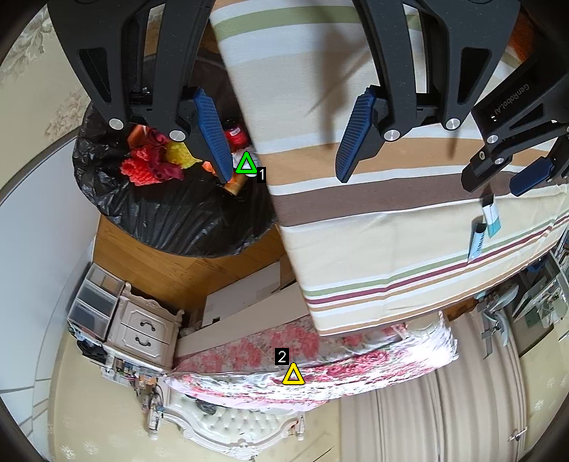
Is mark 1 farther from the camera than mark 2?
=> nope
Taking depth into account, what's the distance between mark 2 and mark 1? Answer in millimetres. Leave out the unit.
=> 706
